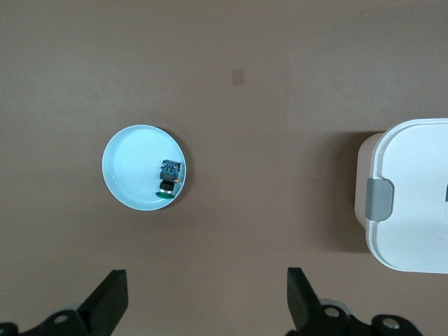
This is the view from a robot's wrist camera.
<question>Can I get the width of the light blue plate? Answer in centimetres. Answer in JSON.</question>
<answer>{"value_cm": 18.2}</answer>
